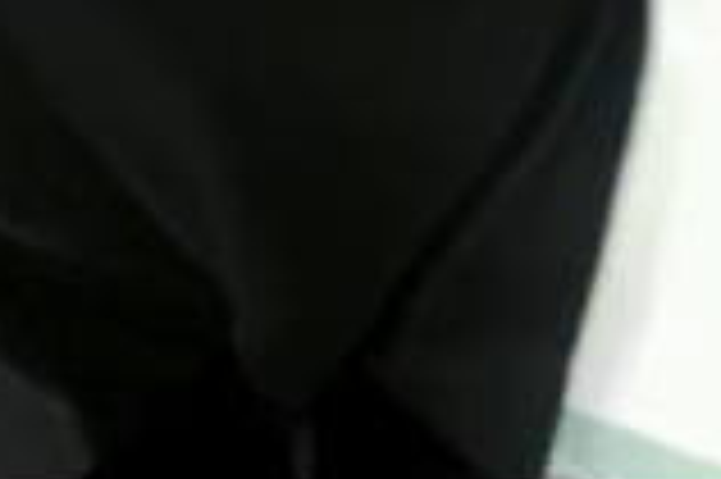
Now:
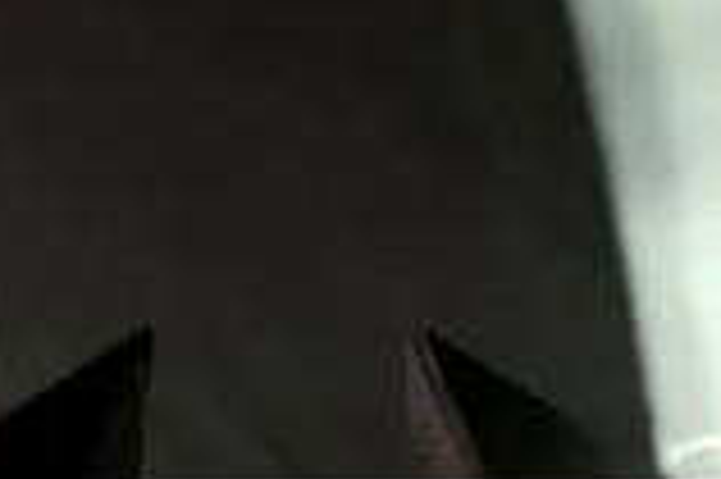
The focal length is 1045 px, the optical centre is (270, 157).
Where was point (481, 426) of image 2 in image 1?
on the gripper
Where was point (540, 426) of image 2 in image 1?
on the gripper
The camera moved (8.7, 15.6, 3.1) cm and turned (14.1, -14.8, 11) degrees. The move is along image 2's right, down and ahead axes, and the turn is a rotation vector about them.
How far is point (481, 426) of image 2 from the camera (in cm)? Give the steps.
Match in image 1: it moves with the camera, so can't triangulate
Estimated depth ≈ 15.0 cm
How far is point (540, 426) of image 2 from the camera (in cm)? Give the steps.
Match in image 1: it moves with the camera, so can't triangulate
Estimated depth ≈ 14.8 cm
